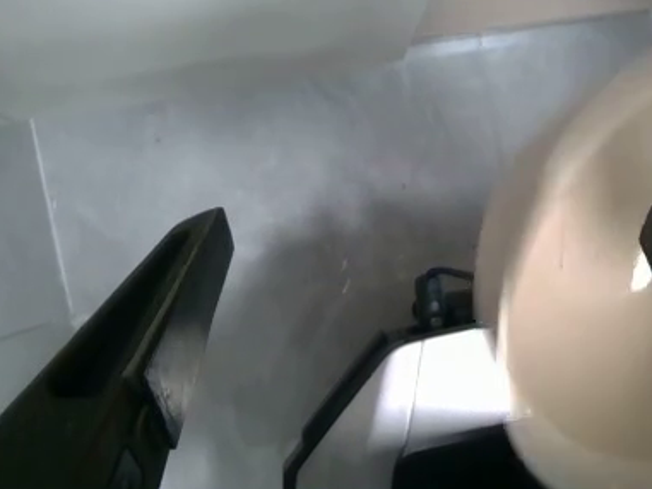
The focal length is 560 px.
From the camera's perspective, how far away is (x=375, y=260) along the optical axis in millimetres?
691

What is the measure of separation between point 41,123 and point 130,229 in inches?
5.84

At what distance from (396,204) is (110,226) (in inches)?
13.27

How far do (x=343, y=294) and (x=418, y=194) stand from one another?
0.16 m

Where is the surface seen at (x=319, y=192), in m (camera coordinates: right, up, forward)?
(-0.005, 0.064, 0.686)

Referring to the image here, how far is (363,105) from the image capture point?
0.68 meters

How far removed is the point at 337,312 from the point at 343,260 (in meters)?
0.06

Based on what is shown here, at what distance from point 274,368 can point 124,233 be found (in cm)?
23.9

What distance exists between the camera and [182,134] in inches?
26.42

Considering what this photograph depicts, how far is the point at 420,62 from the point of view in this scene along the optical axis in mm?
668

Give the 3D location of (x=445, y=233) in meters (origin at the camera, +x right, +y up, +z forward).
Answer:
(0.154, 0.015, 0.691)

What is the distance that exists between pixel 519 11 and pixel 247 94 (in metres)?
0.32

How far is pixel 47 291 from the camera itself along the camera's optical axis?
0.65 meters

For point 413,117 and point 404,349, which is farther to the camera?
point 413,117

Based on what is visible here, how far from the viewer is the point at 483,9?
1.894 ft

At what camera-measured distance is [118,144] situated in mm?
669

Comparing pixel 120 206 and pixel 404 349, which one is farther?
pixel 120 206

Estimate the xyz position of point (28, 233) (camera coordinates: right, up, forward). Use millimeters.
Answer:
(-315, 12, 640)

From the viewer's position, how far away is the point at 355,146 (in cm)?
68.3

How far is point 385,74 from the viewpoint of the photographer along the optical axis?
67.1cm
